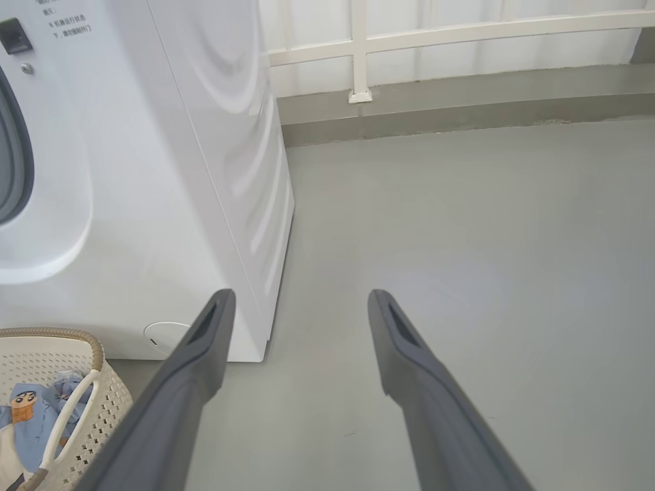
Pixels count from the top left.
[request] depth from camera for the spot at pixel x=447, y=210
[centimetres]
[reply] 73.2
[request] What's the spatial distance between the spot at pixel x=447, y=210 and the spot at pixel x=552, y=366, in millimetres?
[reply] 353
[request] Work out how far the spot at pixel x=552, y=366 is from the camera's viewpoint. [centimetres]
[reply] 47.0
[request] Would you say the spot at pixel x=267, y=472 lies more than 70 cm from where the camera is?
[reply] no
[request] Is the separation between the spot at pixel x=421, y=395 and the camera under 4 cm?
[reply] no
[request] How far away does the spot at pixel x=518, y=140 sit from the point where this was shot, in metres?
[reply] 0.920
